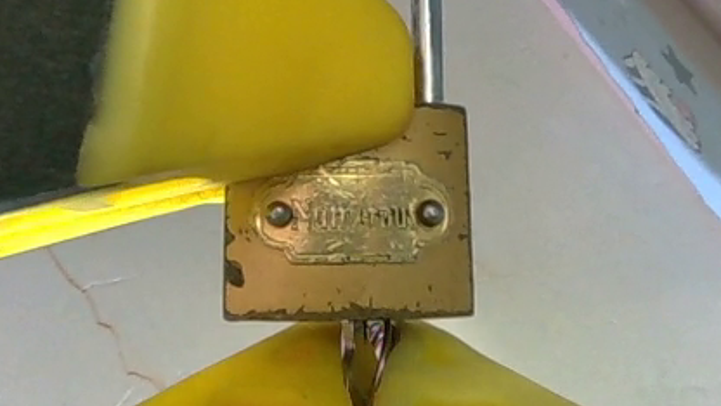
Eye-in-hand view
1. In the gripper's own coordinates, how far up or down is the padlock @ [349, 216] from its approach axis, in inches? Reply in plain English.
To bring the jaws onto the padlock @ [349, 216] vertically in the wrist view, the gripper should travel 1.1 inches up.
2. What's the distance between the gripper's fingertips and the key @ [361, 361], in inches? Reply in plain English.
The key @ [361, 361] sits 0.6 inches from the gripper's fingertips.
